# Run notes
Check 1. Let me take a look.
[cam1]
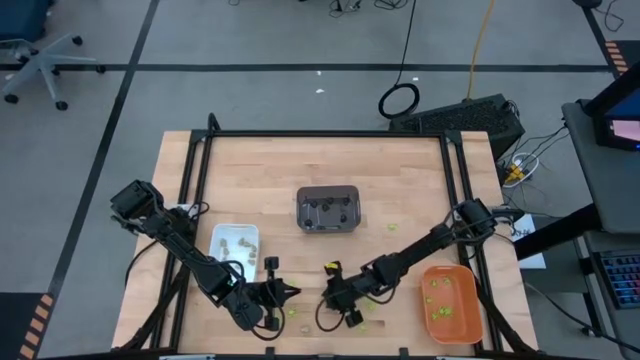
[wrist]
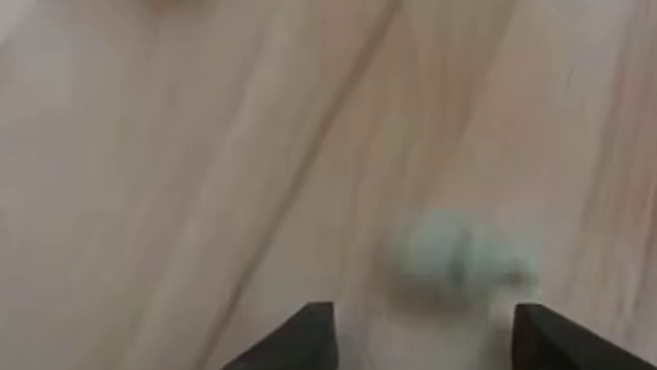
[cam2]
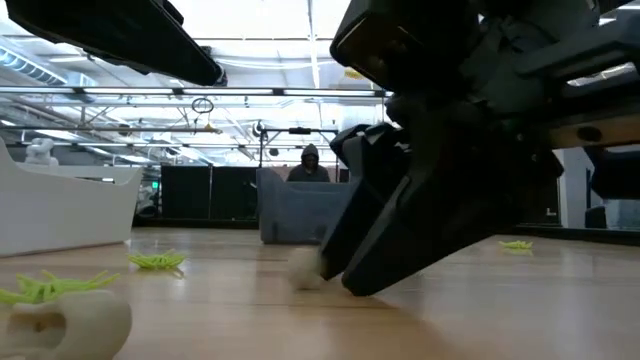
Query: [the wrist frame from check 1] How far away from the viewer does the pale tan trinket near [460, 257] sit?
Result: Approximately 0.121m
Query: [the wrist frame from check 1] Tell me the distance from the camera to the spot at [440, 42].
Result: Approximately 0.140m
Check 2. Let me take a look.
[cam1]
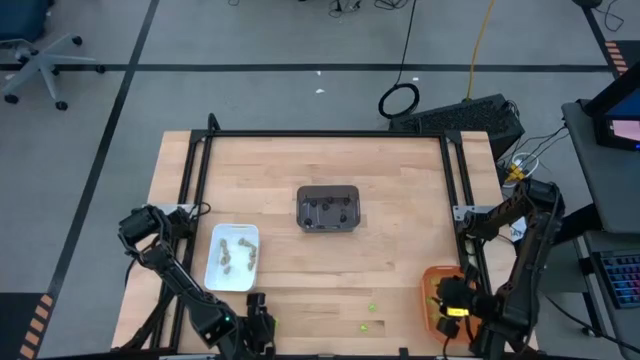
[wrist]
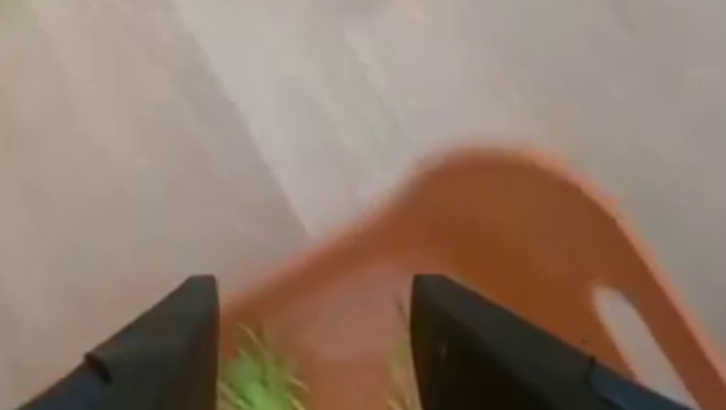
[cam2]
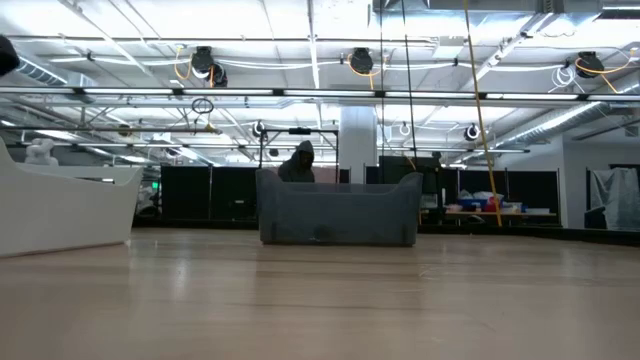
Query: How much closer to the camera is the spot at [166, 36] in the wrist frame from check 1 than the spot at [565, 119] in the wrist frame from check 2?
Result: 0.137m
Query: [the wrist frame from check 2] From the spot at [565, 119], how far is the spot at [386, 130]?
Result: Approximately 0.067m
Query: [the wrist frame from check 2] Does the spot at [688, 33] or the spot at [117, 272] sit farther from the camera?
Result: The spot at [688, 33]
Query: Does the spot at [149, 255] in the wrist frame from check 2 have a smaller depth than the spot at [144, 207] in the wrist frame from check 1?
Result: No
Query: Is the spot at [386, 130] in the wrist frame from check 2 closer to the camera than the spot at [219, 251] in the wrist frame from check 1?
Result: No
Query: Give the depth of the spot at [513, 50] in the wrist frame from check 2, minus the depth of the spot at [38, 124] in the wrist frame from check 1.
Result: 0.146m
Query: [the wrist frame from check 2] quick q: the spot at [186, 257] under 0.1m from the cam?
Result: No
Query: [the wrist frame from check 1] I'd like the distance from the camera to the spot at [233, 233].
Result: Approximately 0.123m
